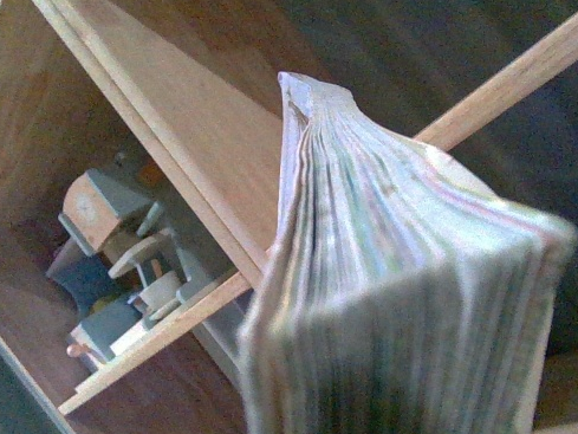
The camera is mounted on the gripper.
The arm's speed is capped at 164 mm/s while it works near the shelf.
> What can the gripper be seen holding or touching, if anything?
Nothing; no gripper is visible
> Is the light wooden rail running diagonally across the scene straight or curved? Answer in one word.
Straight
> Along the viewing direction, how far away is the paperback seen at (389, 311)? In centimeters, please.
Maybe 6.3 centimeters.
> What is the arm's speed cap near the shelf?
164 mm/s
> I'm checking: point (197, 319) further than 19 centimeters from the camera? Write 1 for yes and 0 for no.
1
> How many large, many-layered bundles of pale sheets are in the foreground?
Just one
